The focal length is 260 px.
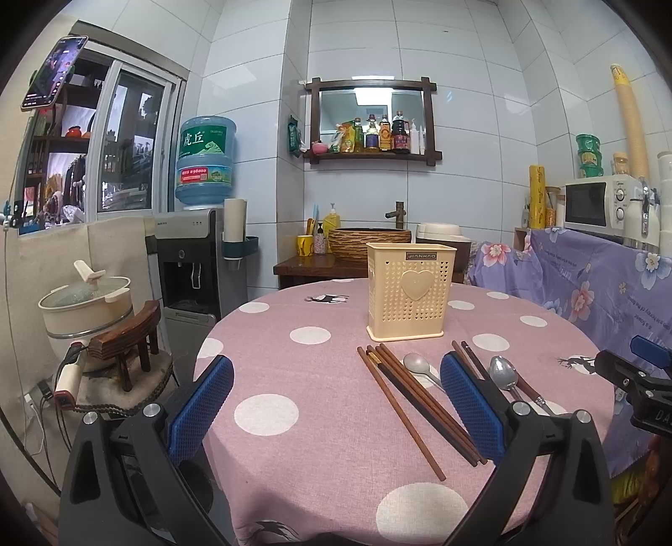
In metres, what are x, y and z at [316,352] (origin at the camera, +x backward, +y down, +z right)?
(-0.381, 0.107, -0.030)

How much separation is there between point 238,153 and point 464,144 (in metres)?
1.227

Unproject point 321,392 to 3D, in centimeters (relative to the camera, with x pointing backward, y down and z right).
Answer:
(-28.5, 13.0, -1.7)

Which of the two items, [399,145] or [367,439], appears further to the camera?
[399,145]

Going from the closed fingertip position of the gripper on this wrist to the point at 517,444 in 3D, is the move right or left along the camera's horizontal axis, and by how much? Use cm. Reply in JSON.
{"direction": "right", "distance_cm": 5.0}

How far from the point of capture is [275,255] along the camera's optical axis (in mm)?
1127

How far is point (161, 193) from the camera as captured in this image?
3.112 feet

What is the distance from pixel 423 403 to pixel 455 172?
54.78 inches

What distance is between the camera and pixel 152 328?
0.444 meters

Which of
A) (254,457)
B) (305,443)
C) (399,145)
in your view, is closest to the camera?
(254,457)

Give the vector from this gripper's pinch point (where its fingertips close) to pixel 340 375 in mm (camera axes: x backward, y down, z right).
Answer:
(-191, 87, 5)

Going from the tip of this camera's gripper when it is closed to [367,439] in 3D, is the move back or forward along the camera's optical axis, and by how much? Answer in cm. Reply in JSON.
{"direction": "forward", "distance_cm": 8.1}

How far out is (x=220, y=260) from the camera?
3.034 ft

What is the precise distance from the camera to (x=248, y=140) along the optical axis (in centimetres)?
101.4

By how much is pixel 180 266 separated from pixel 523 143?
1995 millimetres

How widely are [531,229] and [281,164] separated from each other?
4.316 ft

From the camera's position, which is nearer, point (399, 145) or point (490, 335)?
point (490, 335)

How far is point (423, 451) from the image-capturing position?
0.187 meters

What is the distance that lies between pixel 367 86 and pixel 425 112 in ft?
1.227

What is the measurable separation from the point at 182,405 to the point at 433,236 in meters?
0.973

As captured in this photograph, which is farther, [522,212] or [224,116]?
[522,212]

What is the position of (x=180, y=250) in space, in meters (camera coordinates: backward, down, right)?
(-0.882, -0.124, -0.616)

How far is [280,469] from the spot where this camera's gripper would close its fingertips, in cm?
13.9

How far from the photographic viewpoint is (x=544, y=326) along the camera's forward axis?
0.417 m

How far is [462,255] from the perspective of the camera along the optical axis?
3.028 ft

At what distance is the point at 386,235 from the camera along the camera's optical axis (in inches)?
39.75

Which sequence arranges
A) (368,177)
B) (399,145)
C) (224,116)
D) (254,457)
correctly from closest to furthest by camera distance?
(254,457) < (224,116) < (399,145) < (368,177)
